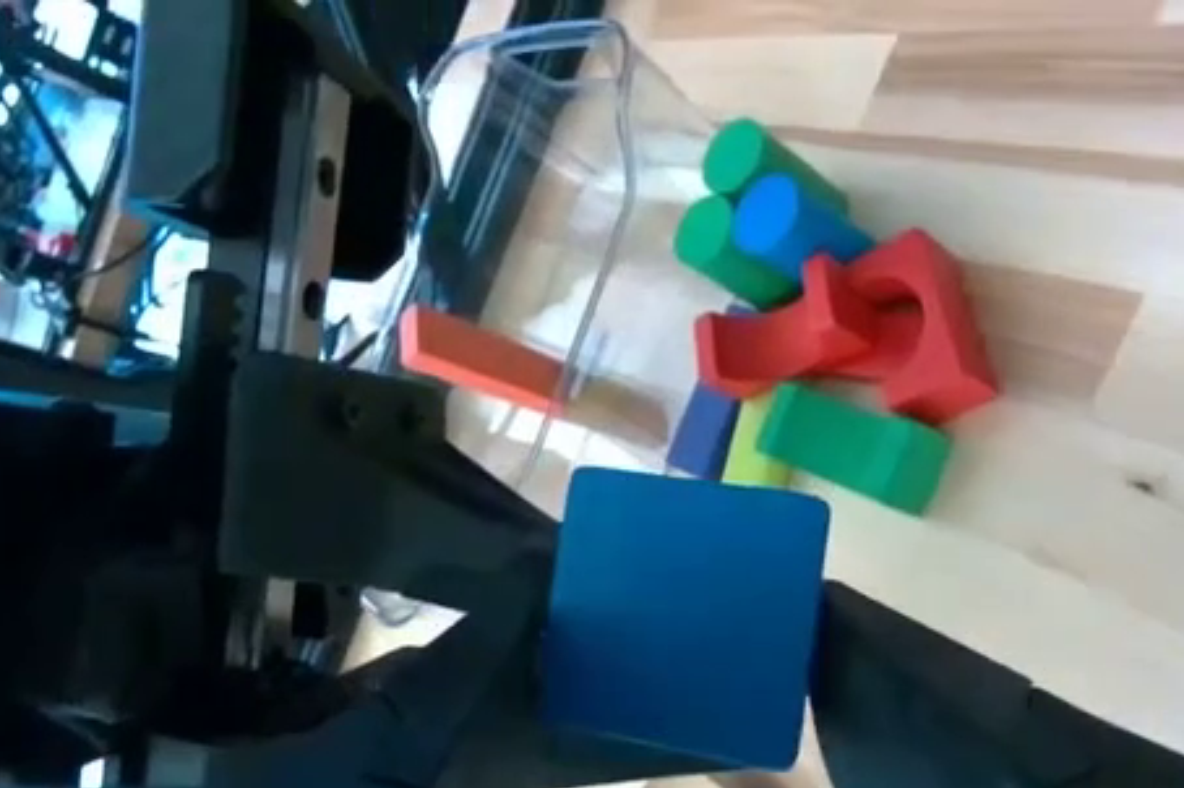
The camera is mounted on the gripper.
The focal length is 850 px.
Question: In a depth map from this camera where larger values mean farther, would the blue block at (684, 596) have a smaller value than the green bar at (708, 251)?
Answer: yes

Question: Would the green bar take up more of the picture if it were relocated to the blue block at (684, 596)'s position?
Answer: yes

